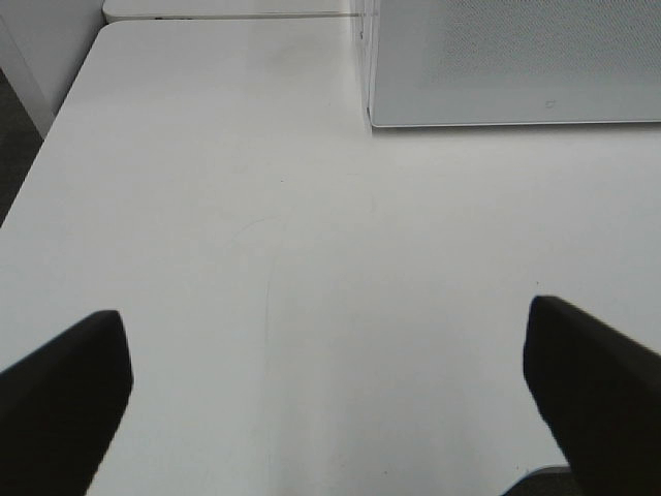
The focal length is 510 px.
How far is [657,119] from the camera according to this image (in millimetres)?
529

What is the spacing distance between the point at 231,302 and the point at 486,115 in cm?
31.6

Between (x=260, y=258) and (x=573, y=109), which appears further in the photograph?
(x=573, y=109)

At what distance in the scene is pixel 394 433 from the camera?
34.5 centimetres

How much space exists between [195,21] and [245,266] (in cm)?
43.3

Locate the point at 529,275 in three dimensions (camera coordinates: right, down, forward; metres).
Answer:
(0.166, 0.041, 0.423)

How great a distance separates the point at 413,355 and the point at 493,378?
2.27 inches

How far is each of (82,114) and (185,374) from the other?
35.7 cm

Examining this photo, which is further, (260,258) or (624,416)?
(260,258)

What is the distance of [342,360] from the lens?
1.245 ft

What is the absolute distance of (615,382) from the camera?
0.089 meters

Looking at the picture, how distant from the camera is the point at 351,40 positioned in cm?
66.7

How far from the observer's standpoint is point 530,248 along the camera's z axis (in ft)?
1.448

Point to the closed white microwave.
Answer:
(506, 62)

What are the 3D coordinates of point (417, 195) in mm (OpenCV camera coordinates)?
(85, -28, 486)

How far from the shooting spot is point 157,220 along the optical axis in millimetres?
474

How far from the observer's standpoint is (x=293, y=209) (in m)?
0.479
